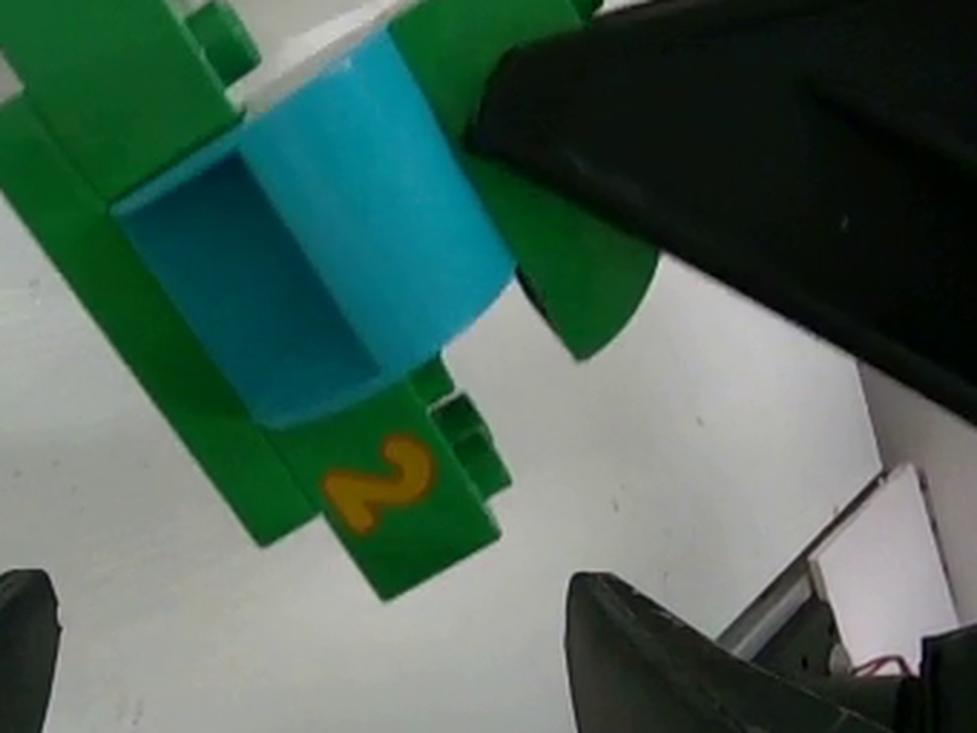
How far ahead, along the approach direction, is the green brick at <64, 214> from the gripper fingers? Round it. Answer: 3 centimetres
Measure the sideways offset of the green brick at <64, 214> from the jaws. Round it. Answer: 3 centimetres left
